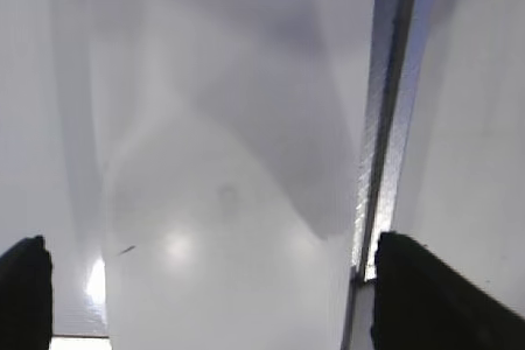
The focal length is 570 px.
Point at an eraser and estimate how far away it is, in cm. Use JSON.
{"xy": [231, 161], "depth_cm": 12.9}
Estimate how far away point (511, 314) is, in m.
0.087
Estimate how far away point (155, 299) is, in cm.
14.3
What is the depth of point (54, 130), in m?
0.163
